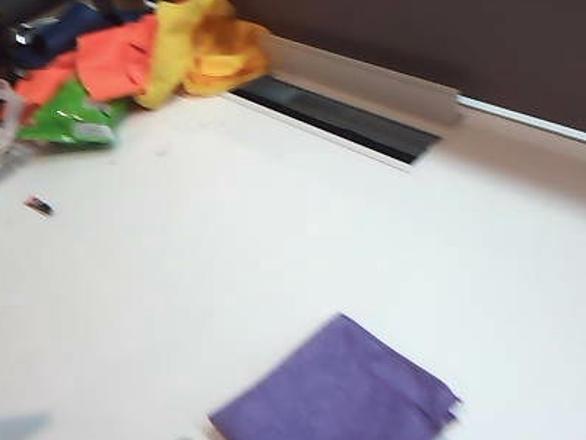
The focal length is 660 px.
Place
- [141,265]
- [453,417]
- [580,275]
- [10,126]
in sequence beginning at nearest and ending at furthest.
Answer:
[453,417]
[580,275]
[141,265]
[10,126]

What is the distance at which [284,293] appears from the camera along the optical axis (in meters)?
0.697

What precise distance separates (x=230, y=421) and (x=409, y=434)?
0.490ft

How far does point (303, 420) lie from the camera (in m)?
0.567

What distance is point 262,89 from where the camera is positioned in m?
1.014

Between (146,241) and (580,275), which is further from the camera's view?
(146,241)

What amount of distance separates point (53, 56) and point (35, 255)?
383 mm

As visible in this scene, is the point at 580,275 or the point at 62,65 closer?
the point at 580,275

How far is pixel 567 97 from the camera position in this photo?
0.764 meters

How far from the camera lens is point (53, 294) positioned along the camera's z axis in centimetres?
74.5

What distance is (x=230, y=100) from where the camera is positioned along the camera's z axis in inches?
39.60

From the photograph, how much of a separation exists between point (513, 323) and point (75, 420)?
0.416m

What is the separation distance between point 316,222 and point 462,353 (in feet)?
0.765

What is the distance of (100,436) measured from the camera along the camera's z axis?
601mm

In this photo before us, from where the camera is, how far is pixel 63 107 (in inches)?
37.02

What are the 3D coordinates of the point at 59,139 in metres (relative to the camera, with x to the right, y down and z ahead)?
(-0.333, -0.115, 0.934)

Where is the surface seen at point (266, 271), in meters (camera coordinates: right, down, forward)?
(-0.029, 0.056, 0.724)

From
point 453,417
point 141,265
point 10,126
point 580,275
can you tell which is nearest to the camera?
point 453,417

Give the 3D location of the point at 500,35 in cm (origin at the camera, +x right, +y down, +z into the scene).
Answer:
(23.8, -21.2, 76.9)

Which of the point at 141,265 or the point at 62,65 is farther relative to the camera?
the point at 62,65

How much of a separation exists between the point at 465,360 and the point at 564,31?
364 millimetres

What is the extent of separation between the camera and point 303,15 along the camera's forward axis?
0.977 metres

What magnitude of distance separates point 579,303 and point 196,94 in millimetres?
633
